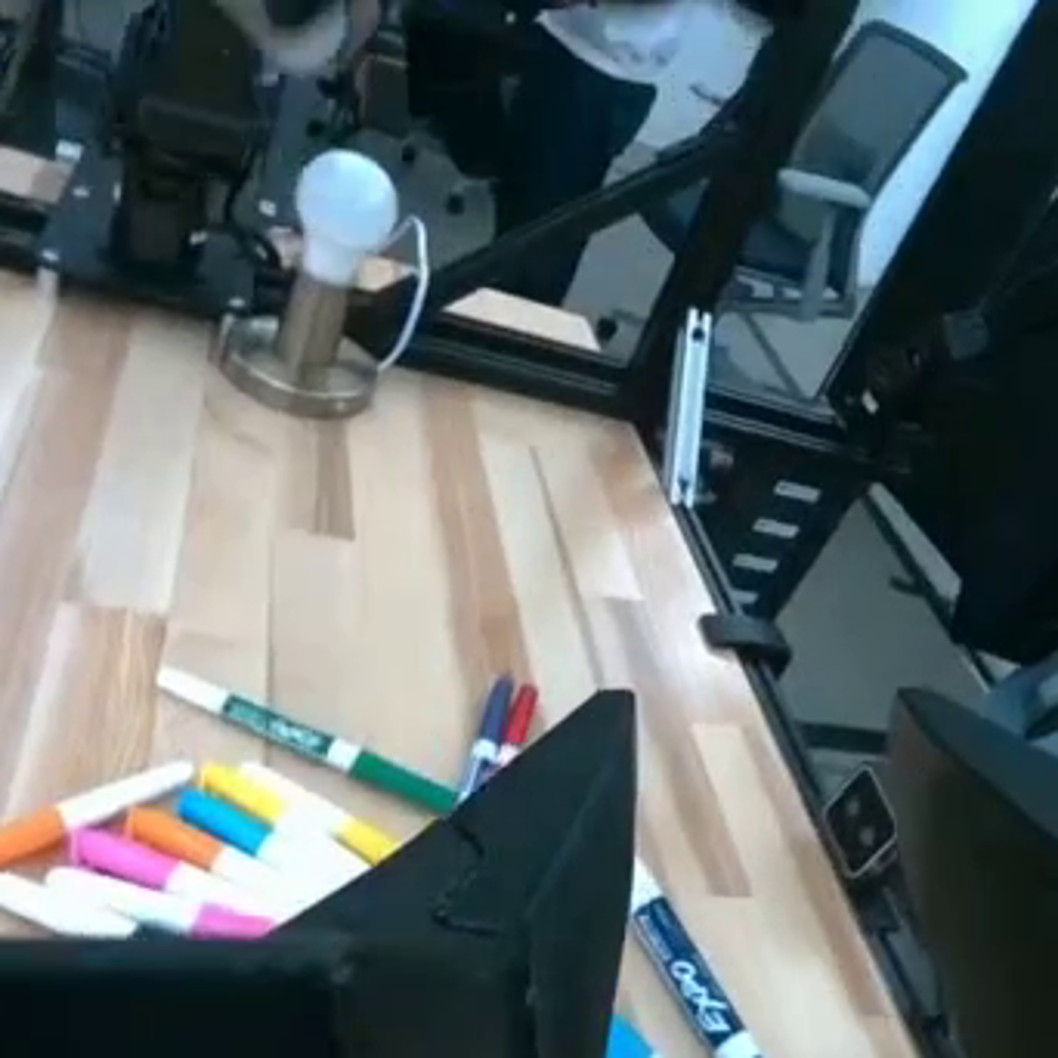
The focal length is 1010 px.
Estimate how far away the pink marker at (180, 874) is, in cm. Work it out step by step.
True size: about 7.4 cm
Endpoints: (68, 841), (275, 903)
Size in the image = sqrt((275 - 68)^2 + (903 - 841)^2) = 216 px
Distance = focal length * true size / size in the image = 1010 * 7.4 / 216 = 34.6 cm
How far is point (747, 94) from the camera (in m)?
0.664
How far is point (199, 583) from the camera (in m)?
0.481
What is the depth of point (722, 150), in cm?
68.4
